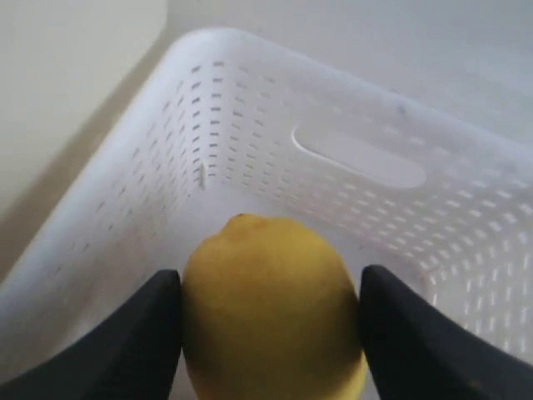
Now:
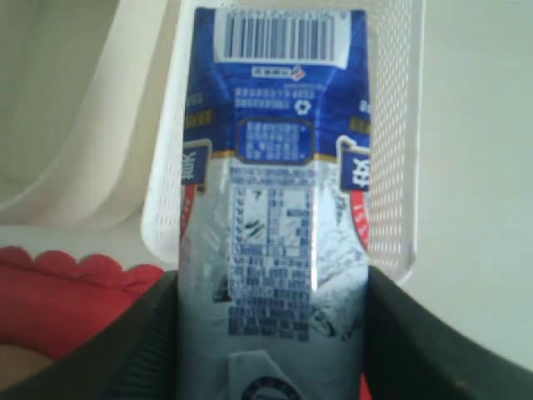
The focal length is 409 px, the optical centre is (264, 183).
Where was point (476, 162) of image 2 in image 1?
out of view
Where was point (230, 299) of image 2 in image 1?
moved
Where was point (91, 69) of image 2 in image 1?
out of view
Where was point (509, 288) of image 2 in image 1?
out of view
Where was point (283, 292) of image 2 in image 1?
moved
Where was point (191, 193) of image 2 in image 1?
out of view
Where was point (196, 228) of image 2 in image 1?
out of view
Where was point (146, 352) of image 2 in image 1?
on the gripper
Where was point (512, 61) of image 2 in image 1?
out of view
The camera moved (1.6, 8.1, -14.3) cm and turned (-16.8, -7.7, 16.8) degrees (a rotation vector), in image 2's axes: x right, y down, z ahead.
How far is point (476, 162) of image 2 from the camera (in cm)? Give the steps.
Same point in image 1: out of view, so can't triangulate
Depth ≈ 31.4 cm
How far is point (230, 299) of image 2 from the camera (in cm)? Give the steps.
Same point in image 1: it moved, so can't triangulate
Depth ≈ 9.2 cm
